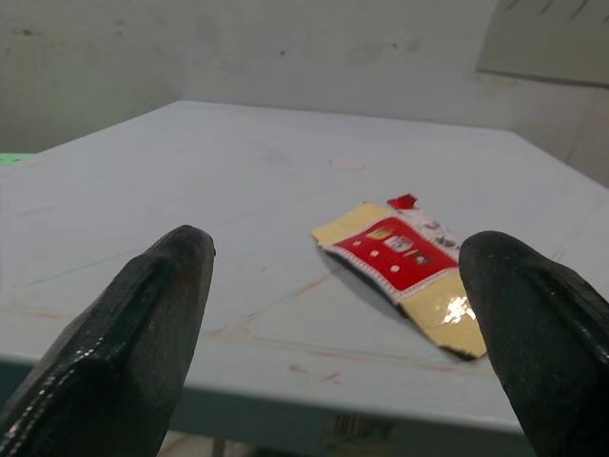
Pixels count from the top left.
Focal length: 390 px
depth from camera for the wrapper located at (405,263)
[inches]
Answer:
11.2
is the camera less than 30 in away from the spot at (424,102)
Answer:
Nope.
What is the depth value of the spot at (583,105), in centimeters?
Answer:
88.4
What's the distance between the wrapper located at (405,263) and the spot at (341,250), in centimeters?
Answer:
5.1
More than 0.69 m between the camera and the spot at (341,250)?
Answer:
Nope.
